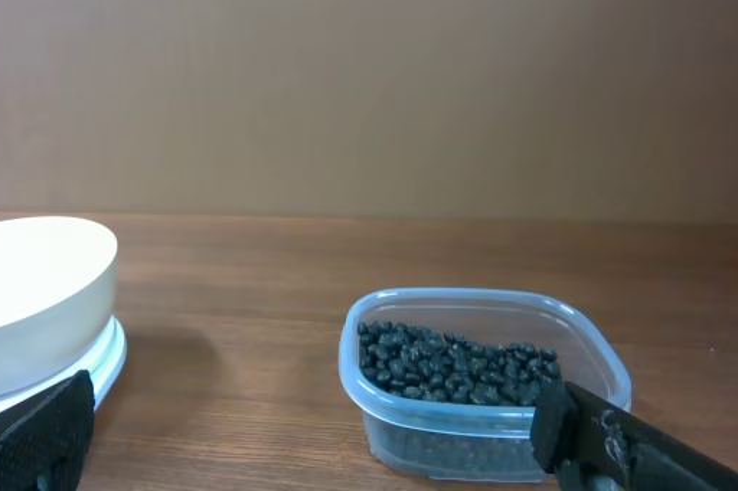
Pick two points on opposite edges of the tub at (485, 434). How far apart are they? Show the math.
Physical size ≈ 15.8 cm
Edge pixels: (342, 384), (632, 384)
Size in pixels = 632 − 342 = 290 px
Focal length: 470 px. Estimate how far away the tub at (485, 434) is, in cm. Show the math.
Distance from the camera = focal length × physical size ÷ size in pixels = 470 × 15.8 ÷ 290 = 25.6 cm
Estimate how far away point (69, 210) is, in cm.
68.1
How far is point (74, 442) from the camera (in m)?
0.088
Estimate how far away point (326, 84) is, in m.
0.570
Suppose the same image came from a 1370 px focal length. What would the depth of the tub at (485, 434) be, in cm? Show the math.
Distance from the camera = focal length × physical size ÷ size in pixels = 1370 × 15.8 ÷ 290 = 74.6 cm
